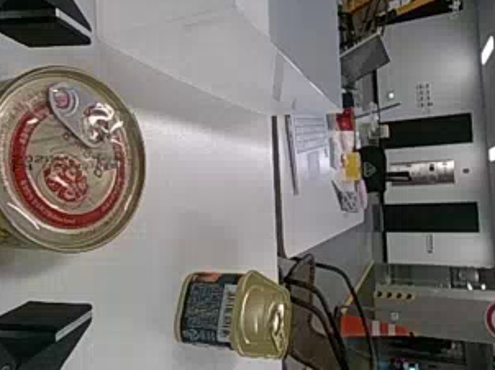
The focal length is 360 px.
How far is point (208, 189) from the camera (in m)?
0.295
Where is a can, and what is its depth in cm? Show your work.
Location: (58, 161)
Edges: (54, 67), (57, 251)
Size in pixels = √((57 - 54)² + (251 - 67)²) = 184 px
True size ≈ 7.2 cm
Depth = focal length · true size / size in pixels = 360 · 7.2 / 184 = 14.1 cm
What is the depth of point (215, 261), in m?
0.299
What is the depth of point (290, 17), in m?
0.430
